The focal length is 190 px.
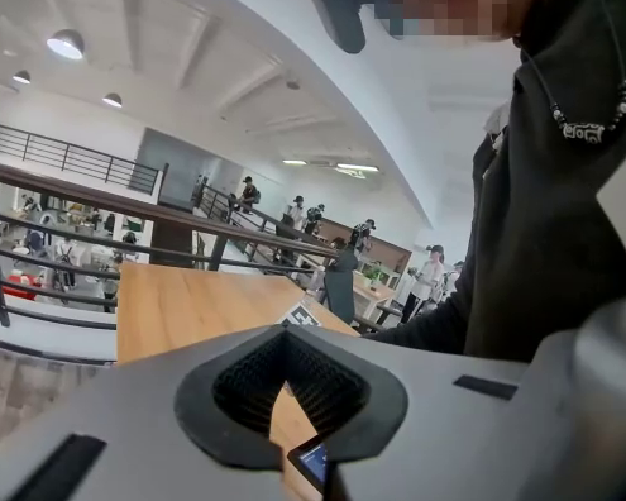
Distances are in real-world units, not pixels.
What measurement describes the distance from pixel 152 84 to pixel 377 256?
25.097 feet

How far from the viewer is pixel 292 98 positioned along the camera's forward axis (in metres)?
3.277

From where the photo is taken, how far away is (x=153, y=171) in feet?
12.978

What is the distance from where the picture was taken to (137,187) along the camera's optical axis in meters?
3.911

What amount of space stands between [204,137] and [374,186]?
5381mm

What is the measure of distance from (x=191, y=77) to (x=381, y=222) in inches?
244.19

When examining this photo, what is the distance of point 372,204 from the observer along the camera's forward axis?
17.141 feet

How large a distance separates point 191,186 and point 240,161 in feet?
6.179

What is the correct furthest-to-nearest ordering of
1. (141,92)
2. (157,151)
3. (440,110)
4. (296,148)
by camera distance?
(296,148) → (157,151) → (141,92) → (440,110)

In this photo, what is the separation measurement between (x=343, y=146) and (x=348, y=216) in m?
2.014

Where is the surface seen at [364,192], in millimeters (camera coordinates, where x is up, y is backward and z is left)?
(1649, -5365, -1529)

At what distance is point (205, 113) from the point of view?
4317mm

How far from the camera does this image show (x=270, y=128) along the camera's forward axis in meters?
4.631

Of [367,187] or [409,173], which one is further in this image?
[367,187]

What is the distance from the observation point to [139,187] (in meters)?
3.971

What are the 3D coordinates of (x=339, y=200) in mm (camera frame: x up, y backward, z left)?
(1535, -5790, -839)

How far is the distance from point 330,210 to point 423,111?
4036 mm

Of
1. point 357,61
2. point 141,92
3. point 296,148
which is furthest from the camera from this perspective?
point 296,148

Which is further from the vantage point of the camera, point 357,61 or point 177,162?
point 177,162

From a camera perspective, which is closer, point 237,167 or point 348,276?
point 348,276

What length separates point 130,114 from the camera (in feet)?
9.565

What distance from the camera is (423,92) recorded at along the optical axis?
191.2cm

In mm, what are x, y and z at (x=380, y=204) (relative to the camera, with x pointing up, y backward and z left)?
(1249, -5111, -1869)
